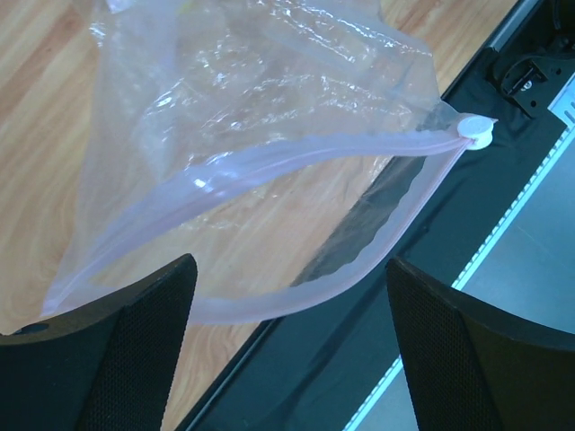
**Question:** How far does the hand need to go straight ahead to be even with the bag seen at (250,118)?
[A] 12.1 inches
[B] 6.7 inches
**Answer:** [B]

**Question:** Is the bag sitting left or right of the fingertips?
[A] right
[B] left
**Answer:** [B]

